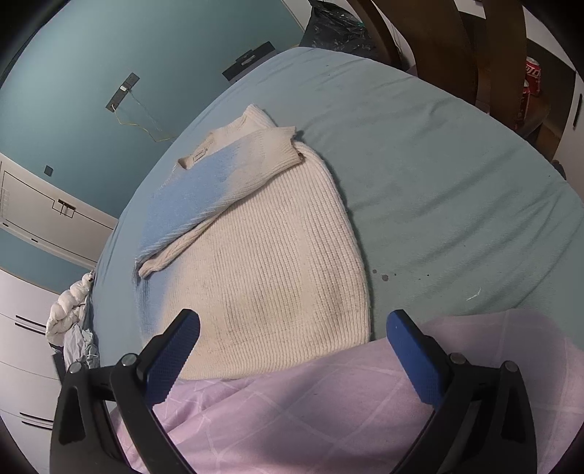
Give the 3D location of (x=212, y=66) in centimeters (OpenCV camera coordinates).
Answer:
(-67.9, -151.9, 132.5)

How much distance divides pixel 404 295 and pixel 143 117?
7.146ft

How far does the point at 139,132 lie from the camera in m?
1.454

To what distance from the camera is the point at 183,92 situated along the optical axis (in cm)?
139.0

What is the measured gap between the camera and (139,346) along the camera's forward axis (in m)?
0.442

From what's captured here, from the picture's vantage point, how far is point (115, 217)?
1.899 meters

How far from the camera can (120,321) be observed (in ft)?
1.811

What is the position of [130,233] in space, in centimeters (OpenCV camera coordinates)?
(-61.9, -5.8, 68.8)

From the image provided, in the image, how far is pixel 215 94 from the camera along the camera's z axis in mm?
1540

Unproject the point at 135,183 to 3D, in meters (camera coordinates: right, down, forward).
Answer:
(-1.591, -0.655, 1.786)

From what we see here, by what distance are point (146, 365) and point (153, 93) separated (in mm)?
2108

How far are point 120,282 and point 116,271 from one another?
85 mm

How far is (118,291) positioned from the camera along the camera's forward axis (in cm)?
62.0

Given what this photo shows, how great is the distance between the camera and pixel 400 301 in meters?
0.220

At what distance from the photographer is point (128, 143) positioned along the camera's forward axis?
145.9 centimetres

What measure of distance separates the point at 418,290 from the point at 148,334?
0.534 m
